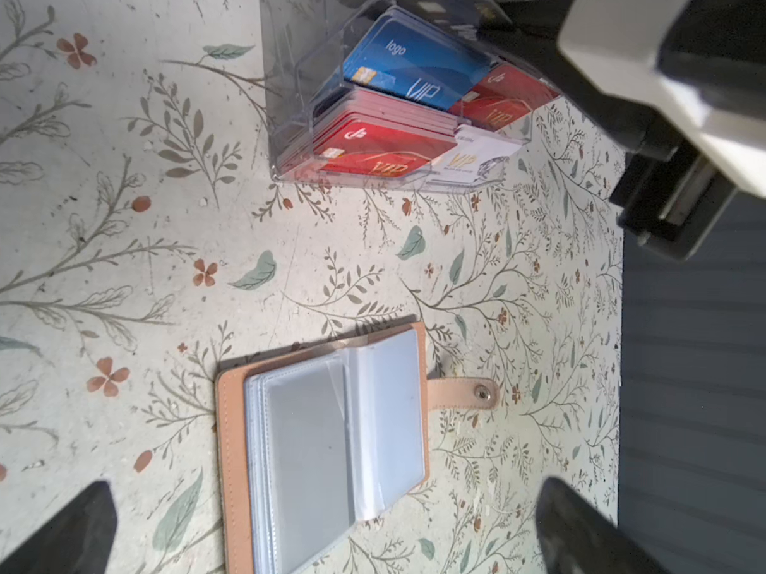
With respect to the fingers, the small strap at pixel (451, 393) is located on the right.
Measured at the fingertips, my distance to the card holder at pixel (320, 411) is 132 millimeters.
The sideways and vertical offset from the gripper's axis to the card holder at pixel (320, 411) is 1 millimeter to the right and 79 millimeters down.
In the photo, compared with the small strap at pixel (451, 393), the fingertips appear lower.
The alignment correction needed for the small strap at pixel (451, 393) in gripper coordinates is 94 millimeters to the right and 127 millimeters down.
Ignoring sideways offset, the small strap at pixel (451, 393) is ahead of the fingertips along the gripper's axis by 170 millimeters.
